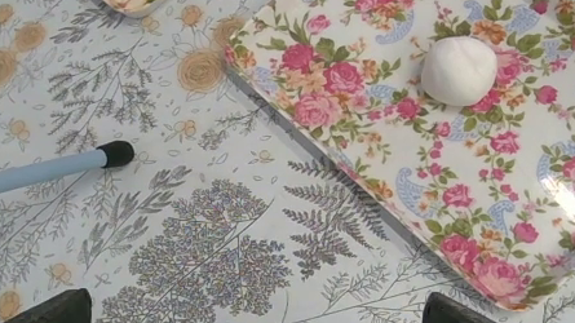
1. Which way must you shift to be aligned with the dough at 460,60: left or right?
Pretty sure it's right.
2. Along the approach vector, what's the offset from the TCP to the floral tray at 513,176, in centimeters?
19.8 centimeters along the approach axis.
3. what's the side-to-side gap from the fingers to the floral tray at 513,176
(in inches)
Roughly 7.1 inches right.
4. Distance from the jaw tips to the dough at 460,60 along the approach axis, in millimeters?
That'd be 251 millimeters.
